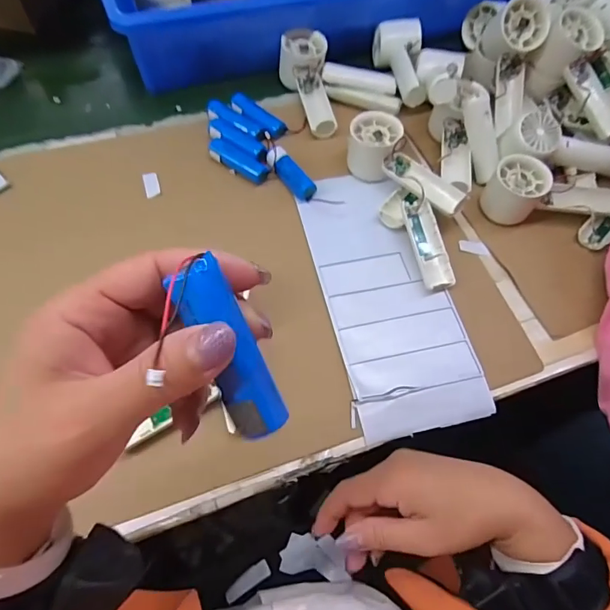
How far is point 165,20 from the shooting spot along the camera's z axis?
51.2 cm

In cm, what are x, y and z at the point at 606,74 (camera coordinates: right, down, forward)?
(35.2, -27.0, 53.3)

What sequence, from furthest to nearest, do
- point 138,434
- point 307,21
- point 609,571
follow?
point 307,21
point 138,434
point 609,571

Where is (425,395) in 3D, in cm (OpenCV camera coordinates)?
(11.2, 8.5, 41.7)

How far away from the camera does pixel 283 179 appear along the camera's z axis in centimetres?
50.8

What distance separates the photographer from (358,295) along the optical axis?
0.46m

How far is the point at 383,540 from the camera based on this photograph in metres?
0.30

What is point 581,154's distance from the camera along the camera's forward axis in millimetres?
507

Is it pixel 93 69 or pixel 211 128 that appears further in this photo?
pixel 93 69

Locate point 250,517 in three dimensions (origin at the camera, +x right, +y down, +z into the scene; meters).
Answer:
(-0.123, 0.483, 1.012)

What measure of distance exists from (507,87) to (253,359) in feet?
1.76

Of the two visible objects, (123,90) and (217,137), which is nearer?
(217,137)

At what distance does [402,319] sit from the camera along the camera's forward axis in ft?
1.47

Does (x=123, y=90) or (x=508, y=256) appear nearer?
(x=508, y=256)

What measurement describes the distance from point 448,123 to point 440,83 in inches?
2.56

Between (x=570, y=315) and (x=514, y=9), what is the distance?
0.35m

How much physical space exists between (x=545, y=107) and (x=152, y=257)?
582mm

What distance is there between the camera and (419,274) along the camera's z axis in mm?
466

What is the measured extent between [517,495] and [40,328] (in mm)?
295

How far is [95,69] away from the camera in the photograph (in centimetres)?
71.6

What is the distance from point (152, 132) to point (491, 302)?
0.42m

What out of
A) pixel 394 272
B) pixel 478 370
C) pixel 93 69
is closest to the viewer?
pixel 478 370

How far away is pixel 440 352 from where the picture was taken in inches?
17.11
